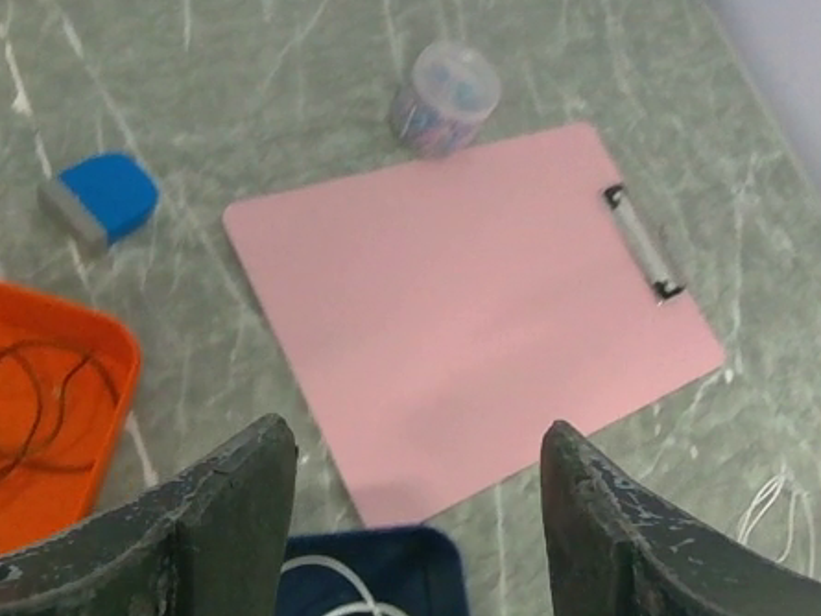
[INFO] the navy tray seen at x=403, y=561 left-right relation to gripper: Left.
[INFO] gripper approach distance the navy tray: 3.9 in.
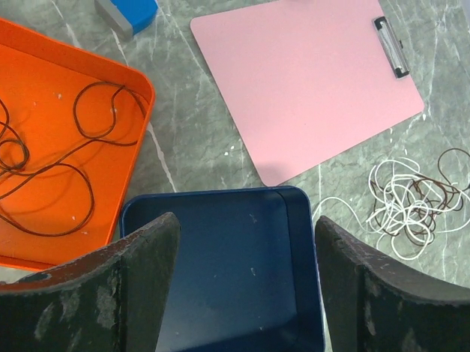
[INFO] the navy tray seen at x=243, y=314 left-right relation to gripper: Left.
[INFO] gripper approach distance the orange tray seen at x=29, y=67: 7.5 in.
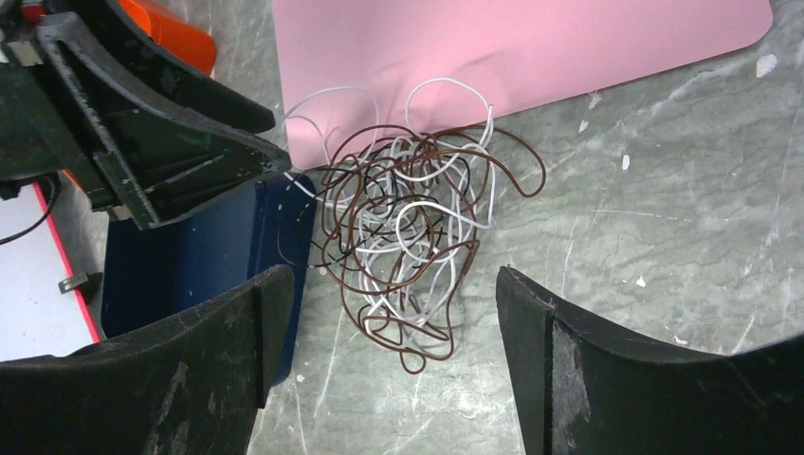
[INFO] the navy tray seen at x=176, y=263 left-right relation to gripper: Left.
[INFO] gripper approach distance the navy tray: 6.1 in.
